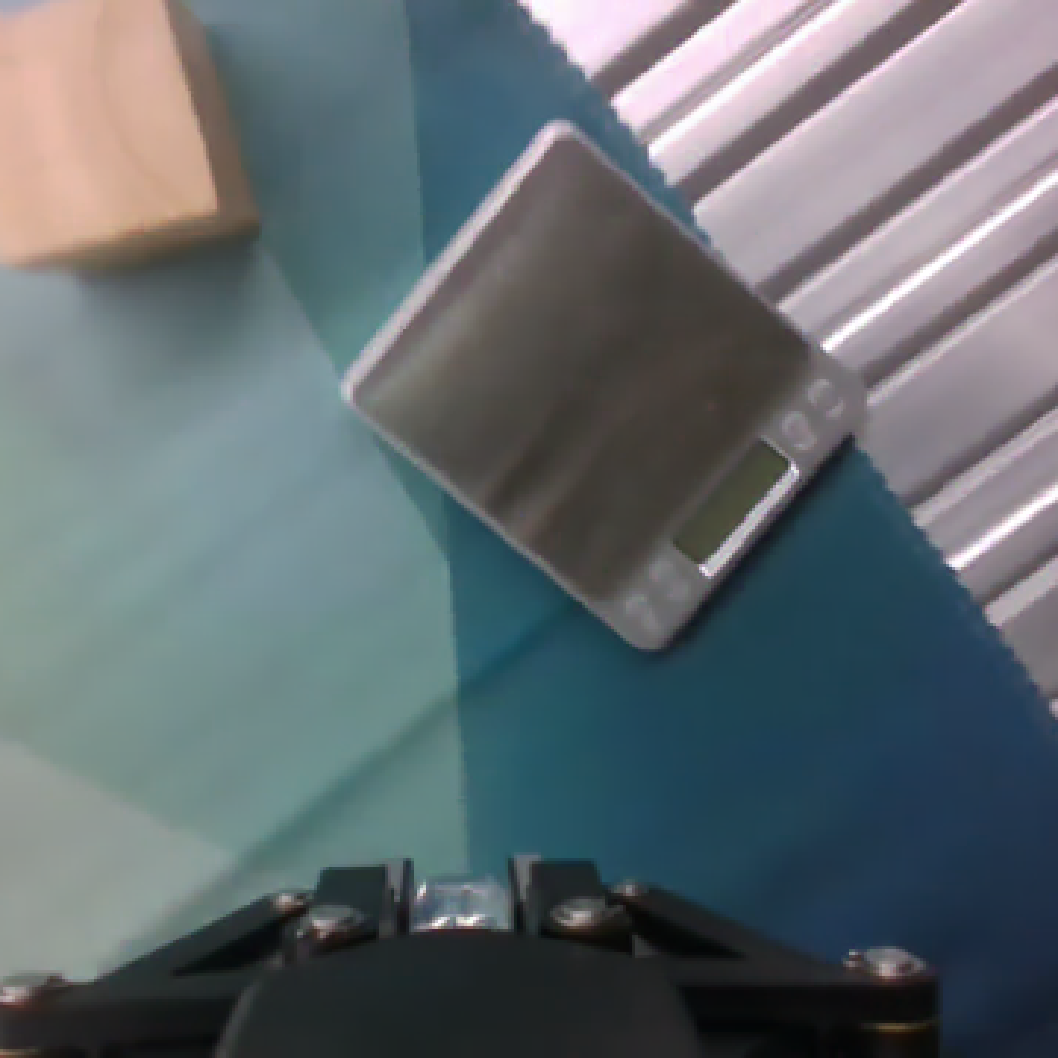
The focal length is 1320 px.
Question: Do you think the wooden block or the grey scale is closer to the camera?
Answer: The wooden block

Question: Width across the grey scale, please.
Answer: About 126 millimeters

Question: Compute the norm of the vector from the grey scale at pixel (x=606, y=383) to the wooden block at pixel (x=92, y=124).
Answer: About 157 millimeters

